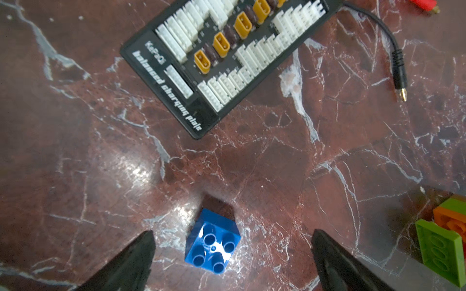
> How far in front of the end effector tip, along its axis, is the black charging plate near <221, 63>, in inches?
2 inches.
> Would lining up on the blue brick near <213, 242> mean heading right?
a: No
b: Yes
a
> Find the gripper displacement, left-right and up-down in the camera view, that aligns it with the black charging plate near <221, 63>.
a: 0 inches to the left, 3 inches down
b: 0 inches to the left, 3 inches up
b
